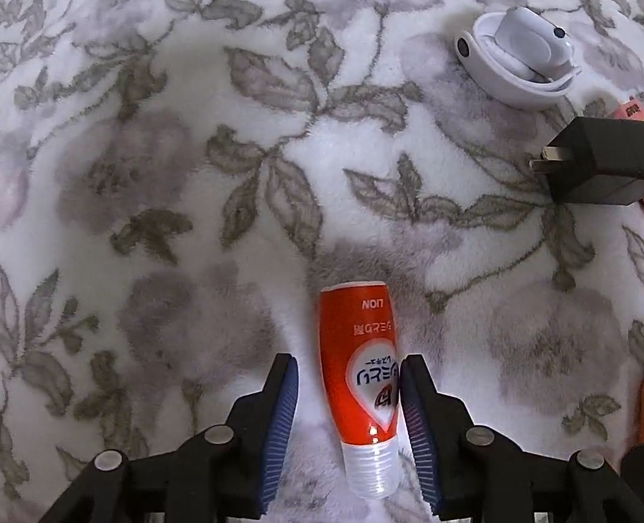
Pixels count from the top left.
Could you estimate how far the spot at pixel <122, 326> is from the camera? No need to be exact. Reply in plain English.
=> Along the camera's viewing axis, the spot at pixel <122, 326> is 129 mm out.
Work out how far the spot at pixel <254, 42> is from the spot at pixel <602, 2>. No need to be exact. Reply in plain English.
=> As the crow flies, the spot at pixel <254, 42> to the spot at pixel <602, 2> is 257 mm.
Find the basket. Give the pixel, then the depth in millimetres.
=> The camera can't see the basket from here.
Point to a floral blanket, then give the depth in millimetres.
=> <153, 140>, 144 mm
